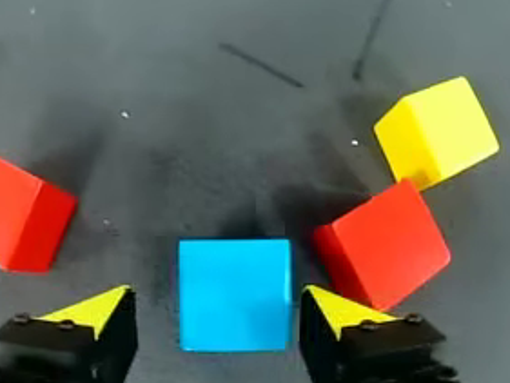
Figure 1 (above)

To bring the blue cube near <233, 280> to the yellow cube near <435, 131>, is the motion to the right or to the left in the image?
right
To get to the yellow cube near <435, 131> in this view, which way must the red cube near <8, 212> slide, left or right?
right
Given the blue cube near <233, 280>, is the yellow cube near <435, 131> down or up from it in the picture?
up
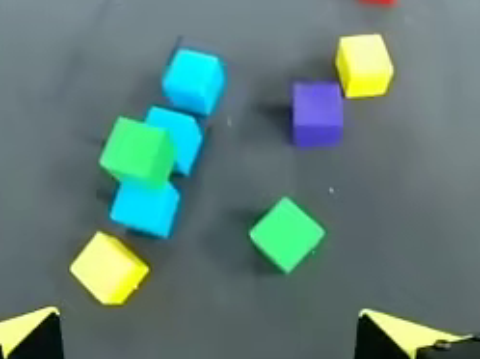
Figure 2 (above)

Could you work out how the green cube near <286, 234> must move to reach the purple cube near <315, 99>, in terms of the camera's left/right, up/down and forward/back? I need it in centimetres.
2.3 cm right, 7.7 cm up and 2.4 cm forward
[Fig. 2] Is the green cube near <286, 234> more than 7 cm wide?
no
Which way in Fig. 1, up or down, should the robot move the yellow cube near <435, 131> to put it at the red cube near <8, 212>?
down
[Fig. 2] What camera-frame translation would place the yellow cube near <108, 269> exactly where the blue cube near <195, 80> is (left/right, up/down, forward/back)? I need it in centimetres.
4.9 cm right, 11.5 cm up and 3.3 cm forward
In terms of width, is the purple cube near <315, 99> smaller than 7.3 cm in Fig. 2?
yes
